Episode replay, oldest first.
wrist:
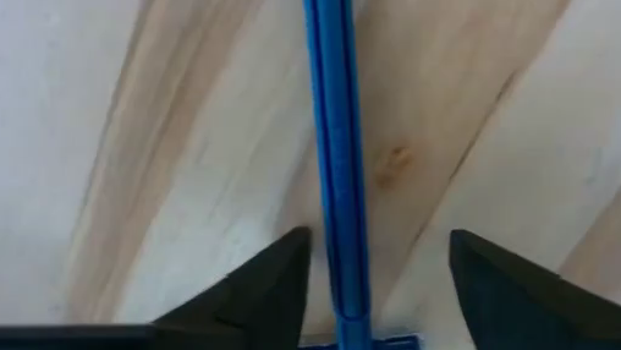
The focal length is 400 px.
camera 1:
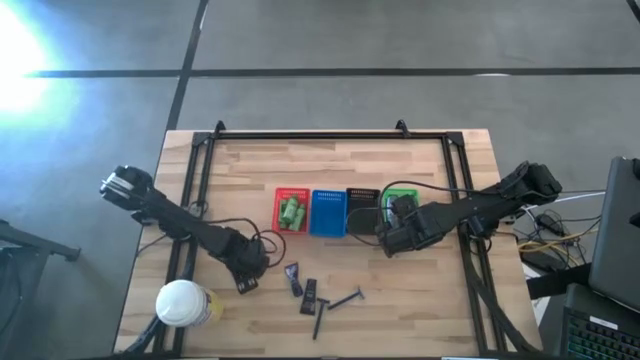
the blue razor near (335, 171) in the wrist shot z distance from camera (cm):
9.0
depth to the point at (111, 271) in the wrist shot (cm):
10.7
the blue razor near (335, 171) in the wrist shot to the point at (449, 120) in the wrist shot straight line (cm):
3.1
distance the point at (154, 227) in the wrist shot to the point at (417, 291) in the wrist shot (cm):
7.3
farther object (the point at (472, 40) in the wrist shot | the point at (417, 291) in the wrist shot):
point at (417, 291) in the wrist shot
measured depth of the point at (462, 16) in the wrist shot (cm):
8.4
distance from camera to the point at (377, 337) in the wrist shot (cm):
11.6
